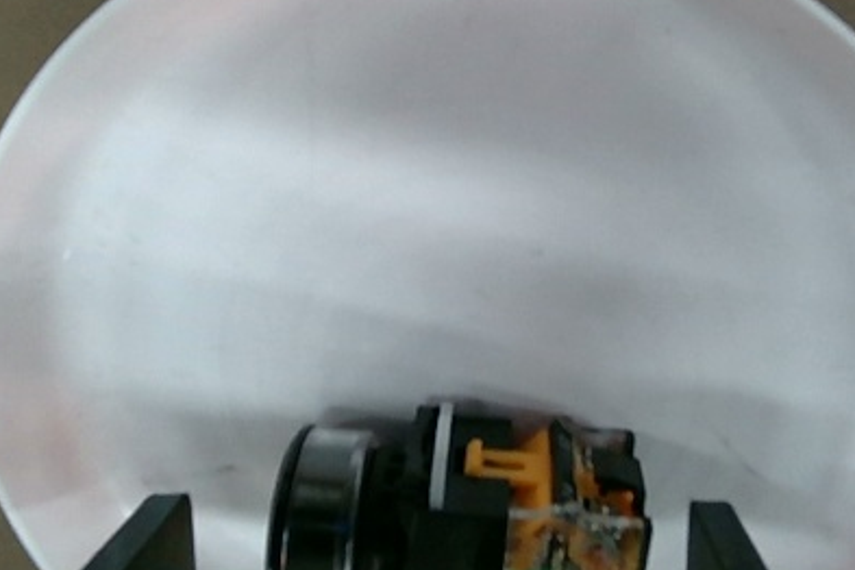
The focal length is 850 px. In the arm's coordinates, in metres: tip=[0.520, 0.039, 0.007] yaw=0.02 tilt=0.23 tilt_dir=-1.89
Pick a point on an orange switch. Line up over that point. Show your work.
Orange switch: pixel (466, 540)
Spot straight below the gripper: (448, 520)
Error right in the picture ~ 0.006 m
Error up in the picture ~ 0.009 m, ignoring height (the point only appears below the landing spot because of the viewpoint)
Picture right, in the arm's axes = (cos(yaw), sin(yaw)) = (cos(0.02), sin(0.02)) = (1.000, 0.020)
Picture up, in the arm's axes = (-sin(yaw), cos(yaw)) = (-0.020, 1.000)
Move = error right * picture right + error up * picture up = 0.006 * (1.000, 0.020) + 0.009 * (-0.020, 1.000) = (0.006, 0.009) m
Target = tip + move = (0.520, 0.039) + (0.006, 0.009) = (0.526, 0.048) m
Length of the move = sqrt(0.006**2 + 0.009**2) = 0.011 m
Lined up to begin with (within 0.02 m)? 0.011 < 0.02, so yes
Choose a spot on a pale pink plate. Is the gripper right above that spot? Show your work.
Pale pink plate: pixel (457, 125)
Spot straight below the gripper: (448, 520)
Error right in the picture ~ 0.004 m
Error up in the picture ~ 0.076 m
Picture right, in the arm's axes = (cos(yaw), sin(yaw)) = (cos(0.02), sin(0.02)) = (1.000, 0.020)
Picture up, in the arm's axes = (-sin(yaw), cos(yaw)) = (-0.020, 1.000)
Move = error right * picture right + error up * picture up = 0.004 * (1.000, 0.020) + 0.076 * (-0.020, 1.000) = (0.002, 0.076) m
Target = tip + move = (0.520, 0.039) + (0.002, 0.076) = (0.522, 0.115) m
Length of the move = sqrt(0.002**2 + 0.076**2) = 0.076 m
Lined up (within 0.02 m)? 0.076 >= 0.02, so no
